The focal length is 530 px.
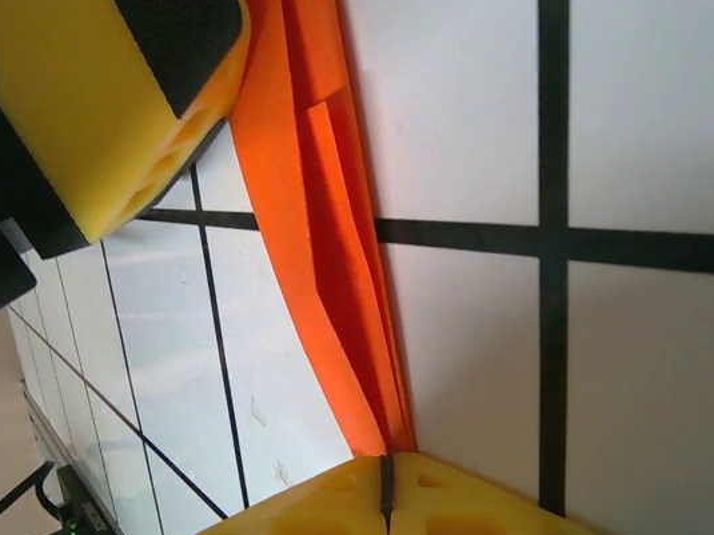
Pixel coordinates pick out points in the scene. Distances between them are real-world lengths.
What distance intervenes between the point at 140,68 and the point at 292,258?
0.040 meters

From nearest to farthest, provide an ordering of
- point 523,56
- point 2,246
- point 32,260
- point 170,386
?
point 523,56 → point 2,246 → point 170,386 → point 32,260

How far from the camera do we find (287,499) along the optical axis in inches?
2.87

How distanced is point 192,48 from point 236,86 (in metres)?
0.013

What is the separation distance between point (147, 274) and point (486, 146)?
14.4 cm

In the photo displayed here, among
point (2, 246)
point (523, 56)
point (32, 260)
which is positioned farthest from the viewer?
point (32, 260)

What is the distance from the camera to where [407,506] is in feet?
0.228

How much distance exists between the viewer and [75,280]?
27.2cm

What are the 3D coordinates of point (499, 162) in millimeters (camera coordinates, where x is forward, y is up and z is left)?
(67, 13, -18)

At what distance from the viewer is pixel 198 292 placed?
0.495 ft

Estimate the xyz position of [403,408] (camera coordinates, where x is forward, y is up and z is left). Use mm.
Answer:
(89, -24, -8)

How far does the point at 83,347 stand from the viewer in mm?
294

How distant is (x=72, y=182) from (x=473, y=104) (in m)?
0.078

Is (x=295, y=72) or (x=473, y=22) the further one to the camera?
(x=295, y=72)

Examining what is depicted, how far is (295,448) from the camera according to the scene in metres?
0.125

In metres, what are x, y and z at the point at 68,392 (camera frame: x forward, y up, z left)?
(0.364, -0.086, 0.198)

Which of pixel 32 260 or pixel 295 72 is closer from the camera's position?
pixel 295 72

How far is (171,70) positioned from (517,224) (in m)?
0.061

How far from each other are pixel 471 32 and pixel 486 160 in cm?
1.6

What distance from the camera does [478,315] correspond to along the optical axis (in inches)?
2.91

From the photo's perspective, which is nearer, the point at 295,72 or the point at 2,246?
the point at 295,72

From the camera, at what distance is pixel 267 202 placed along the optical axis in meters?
0.102

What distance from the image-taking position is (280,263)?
103mm
